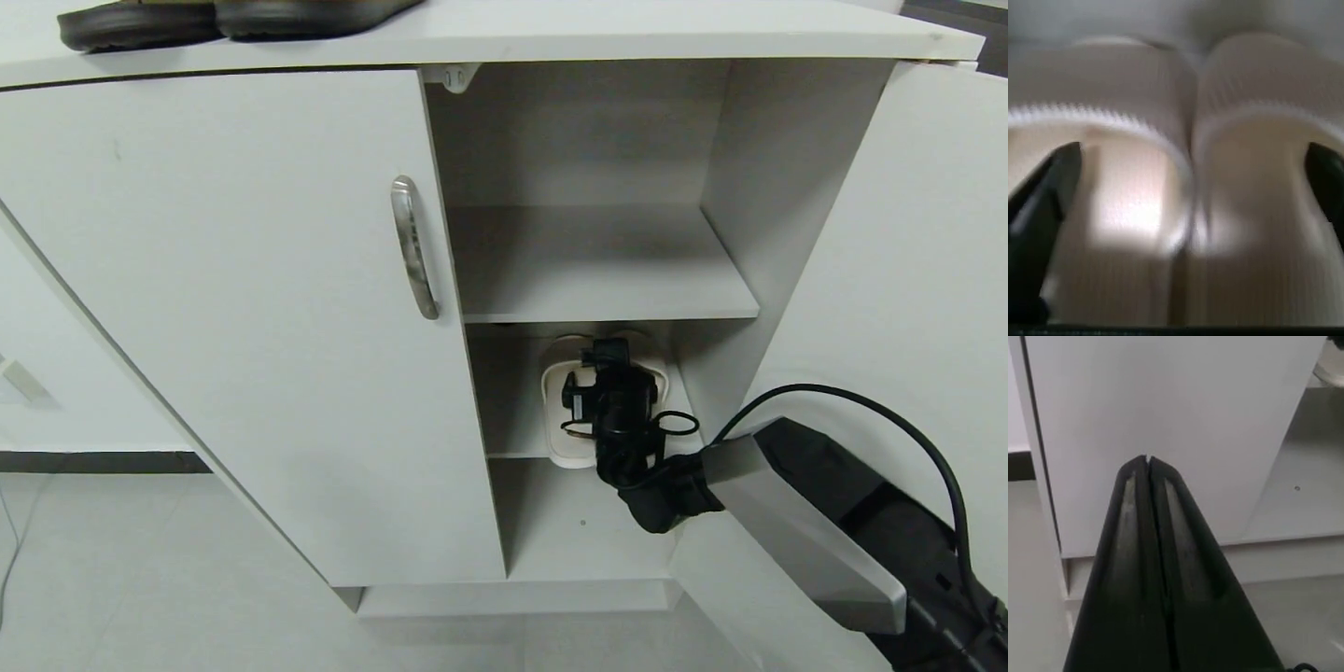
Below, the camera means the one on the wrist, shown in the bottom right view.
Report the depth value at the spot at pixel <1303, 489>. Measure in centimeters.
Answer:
~55.4 cm
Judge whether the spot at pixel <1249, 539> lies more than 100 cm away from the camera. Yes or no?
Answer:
no
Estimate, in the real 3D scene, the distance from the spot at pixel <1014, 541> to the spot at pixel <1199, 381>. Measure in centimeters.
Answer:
~39.4 cm
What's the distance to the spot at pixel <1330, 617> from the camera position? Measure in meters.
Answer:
~0.596 m
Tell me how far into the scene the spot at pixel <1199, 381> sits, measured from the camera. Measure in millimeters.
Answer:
~306 mm
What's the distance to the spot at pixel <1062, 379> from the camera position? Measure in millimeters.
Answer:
~275 mm
